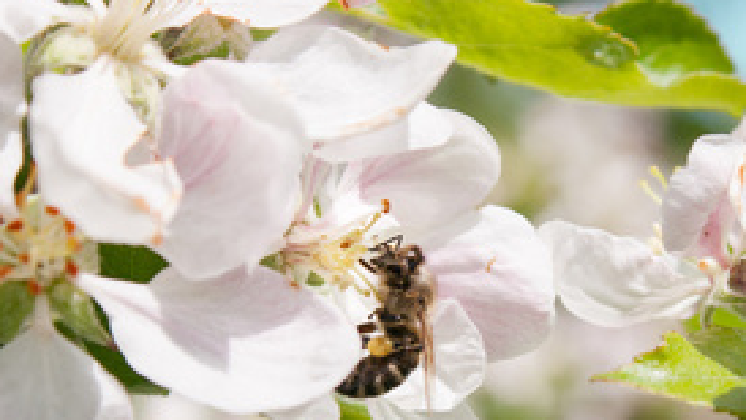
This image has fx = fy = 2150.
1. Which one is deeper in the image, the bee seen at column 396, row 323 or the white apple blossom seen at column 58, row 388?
The bee
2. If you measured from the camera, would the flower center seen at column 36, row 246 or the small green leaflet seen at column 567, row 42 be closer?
The flower center
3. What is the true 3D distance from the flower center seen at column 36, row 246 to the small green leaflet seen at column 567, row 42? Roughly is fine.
3 in
